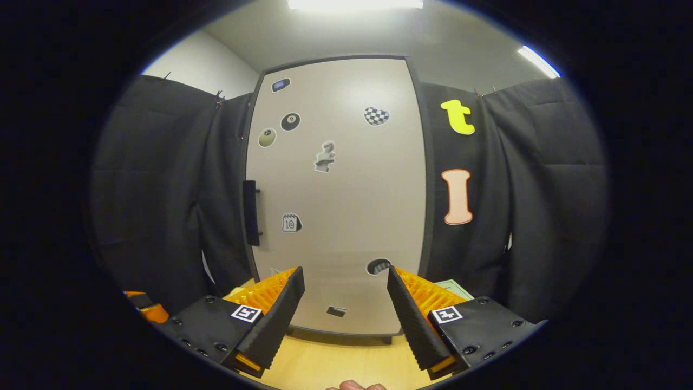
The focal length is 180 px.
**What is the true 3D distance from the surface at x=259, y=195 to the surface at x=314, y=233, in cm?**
15.0 cm

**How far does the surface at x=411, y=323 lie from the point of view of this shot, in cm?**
7.2 cm

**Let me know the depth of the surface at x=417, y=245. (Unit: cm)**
28.9 cm

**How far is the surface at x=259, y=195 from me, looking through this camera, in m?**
0.332 m

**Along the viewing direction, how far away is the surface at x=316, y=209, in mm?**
312 mm

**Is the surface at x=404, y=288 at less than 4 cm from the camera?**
no

